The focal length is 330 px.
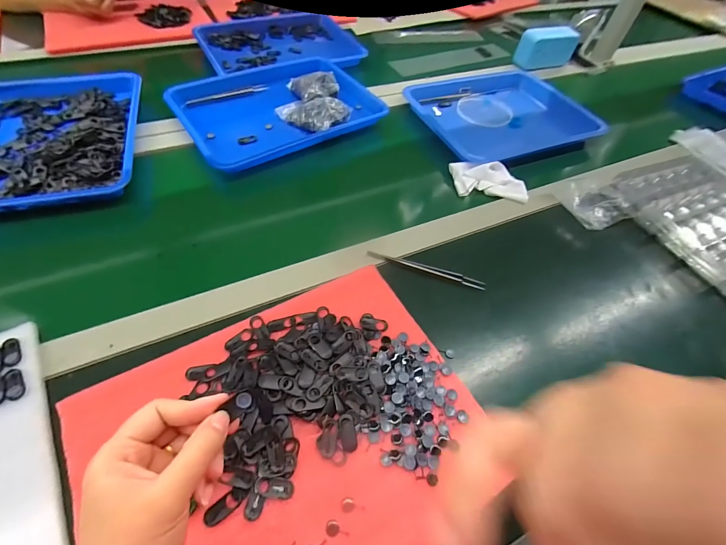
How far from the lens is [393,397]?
32.6 cm

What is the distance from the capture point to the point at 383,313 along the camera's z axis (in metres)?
0.38

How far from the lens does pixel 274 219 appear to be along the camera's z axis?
92.1 cm

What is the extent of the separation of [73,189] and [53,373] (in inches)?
10.44

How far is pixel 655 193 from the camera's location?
1.718ft

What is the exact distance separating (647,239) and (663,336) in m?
0.18

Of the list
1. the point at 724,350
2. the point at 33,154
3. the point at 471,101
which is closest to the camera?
the point at 724,350

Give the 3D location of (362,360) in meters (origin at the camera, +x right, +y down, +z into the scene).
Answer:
(-0.001, 0.091, 0.344)

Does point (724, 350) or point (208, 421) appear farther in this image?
point (724, 350)

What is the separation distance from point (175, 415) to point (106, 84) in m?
0.71

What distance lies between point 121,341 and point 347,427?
0.26m

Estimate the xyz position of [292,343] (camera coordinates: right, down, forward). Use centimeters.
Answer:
(-7.3, 7.3, 34.3)

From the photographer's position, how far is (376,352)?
0.35m

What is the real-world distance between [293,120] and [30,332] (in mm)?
477

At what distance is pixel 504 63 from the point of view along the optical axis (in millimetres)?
865

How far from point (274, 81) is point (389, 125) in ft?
0.82

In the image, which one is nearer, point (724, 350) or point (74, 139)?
point (724, 350)

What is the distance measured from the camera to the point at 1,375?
0.31m

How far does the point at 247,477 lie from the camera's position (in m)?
0.28

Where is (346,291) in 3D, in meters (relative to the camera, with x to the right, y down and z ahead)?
(-0.020, 0.022, 0.390)

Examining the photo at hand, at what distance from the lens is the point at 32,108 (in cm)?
57.6

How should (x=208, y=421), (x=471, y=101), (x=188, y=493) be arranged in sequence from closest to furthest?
(x=188, y=493) → (x=208, y=421) → (x=471, y=101)

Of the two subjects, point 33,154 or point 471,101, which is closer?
point 33,154
